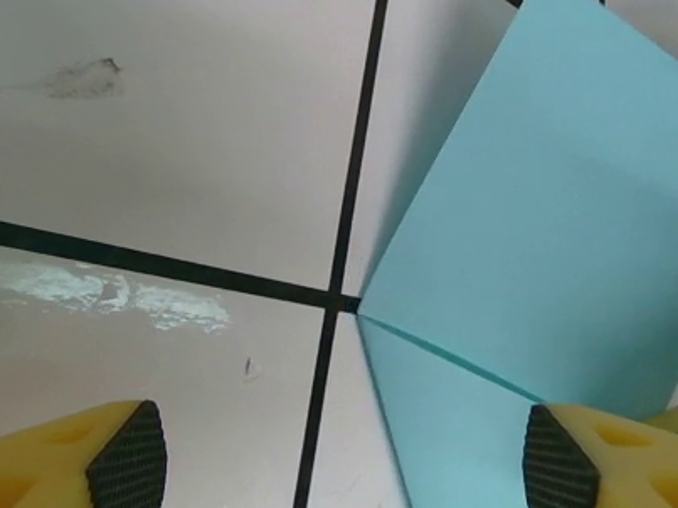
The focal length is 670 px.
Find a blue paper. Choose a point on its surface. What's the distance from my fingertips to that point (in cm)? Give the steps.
Where the fingertips would meet: pixel (345, 433), depth ≈ 9.4 cm
Blue paper: pixel (557, 254), depth ≈ 18.1 cm
Ahead = object depth - fingertip depth = 18.1 - 9.4 = 8.7 cm
Right of the fingertips ≈ 5.9 cm
Down from the fingertips ≈ -1.7 cm
Distance = √(ahead² + right² + down²) = √(8.7² + 5.9² + (-1.7)²) = 10.6 cm
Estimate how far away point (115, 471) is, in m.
0.078
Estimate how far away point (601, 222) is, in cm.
18.5
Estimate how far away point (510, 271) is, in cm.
17.6
